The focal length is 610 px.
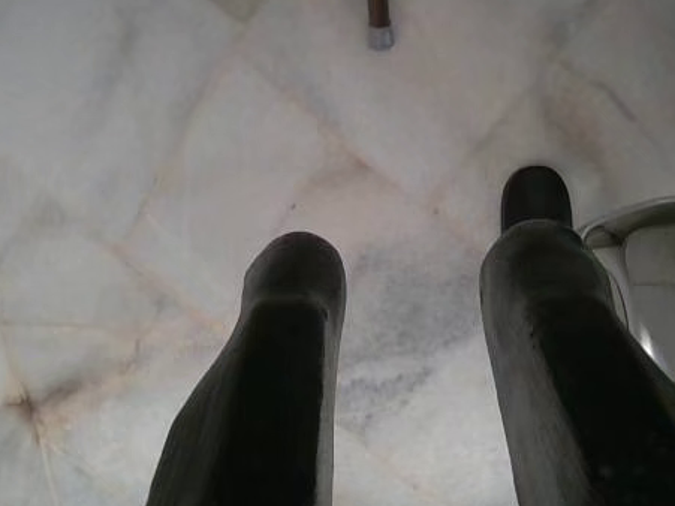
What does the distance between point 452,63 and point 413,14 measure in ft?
0.196

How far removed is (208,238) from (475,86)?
0.992 ft

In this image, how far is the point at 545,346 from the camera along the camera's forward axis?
0.223 feet

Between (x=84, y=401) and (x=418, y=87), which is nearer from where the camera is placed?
(x=418, y=87)

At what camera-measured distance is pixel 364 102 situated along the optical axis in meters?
0.586

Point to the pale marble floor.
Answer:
(112, 178)

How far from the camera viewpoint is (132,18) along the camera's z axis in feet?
1.993

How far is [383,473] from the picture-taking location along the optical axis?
623mm

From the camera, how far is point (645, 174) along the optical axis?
1.836ft

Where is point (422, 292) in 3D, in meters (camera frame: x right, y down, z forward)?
(0.084, 0.039, 0.597)

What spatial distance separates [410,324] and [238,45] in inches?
12.63

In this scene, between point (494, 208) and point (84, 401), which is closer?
point (494, 208)

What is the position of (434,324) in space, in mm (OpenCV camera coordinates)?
(96, 70, 598)

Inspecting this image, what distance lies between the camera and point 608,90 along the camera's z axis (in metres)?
0.556

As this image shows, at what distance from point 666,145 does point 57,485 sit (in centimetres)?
71.6

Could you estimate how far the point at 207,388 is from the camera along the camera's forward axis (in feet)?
0.231

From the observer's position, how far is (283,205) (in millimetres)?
608
